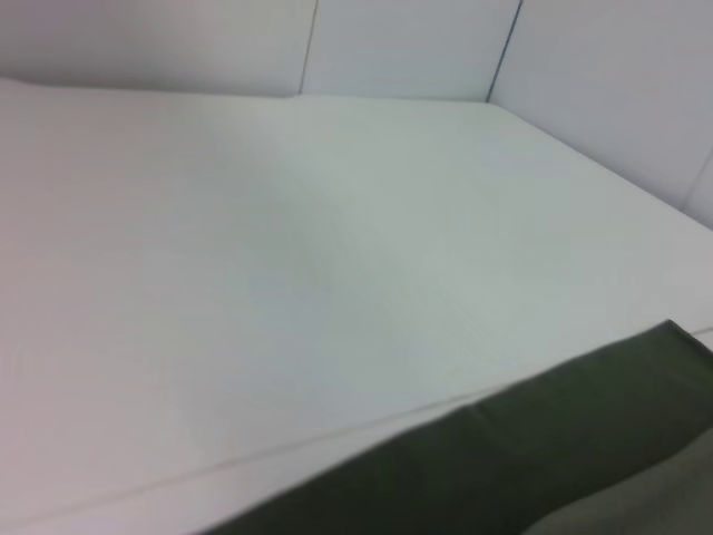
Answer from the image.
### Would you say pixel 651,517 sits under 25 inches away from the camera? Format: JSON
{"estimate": true}

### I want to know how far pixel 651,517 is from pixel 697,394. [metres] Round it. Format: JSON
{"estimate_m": 0.17}

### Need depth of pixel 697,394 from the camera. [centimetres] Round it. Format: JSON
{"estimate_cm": 54}

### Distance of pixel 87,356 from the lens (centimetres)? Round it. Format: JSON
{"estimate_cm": 42}

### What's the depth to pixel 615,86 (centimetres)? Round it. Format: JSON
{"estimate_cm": 97}

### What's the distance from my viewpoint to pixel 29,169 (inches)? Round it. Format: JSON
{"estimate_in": 23}

